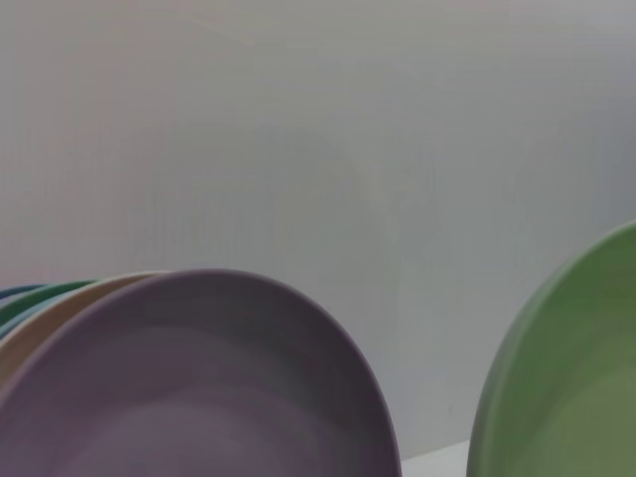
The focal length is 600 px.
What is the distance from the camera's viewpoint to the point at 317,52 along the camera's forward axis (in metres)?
0.501

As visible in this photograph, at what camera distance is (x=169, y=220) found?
0.471 meters

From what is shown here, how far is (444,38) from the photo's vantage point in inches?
21.24

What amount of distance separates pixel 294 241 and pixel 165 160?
0.123 metres

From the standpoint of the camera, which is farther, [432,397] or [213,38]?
[432,397]

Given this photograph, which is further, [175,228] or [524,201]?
[524,201]

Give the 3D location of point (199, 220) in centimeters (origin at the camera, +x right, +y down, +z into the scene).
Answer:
(-8.9, -1.7, 47.9)

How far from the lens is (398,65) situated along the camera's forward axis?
1.728 ft

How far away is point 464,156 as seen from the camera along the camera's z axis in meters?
0.561

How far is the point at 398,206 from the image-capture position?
0.540 metres

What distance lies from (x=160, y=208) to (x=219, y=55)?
0.421 feet

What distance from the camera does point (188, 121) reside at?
47.1cm

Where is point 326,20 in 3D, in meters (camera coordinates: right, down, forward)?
(0.012, -0.182, 0.502)

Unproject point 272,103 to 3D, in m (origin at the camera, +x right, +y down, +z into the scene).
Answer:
(-0.031, -0.112, 0.493)

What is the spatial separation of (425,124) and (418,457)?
1.099 feet

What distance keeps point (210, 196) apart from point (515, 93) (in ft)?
1.000

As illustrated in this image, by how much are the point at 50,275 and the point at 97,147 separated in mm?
100

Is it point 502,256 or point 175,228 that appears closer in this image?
point 175,228

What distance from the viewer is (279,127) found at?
49.7 centimetres

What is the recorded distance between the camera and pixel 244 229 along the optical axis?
492mm

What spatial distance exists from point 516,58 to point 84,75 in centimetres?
38.0
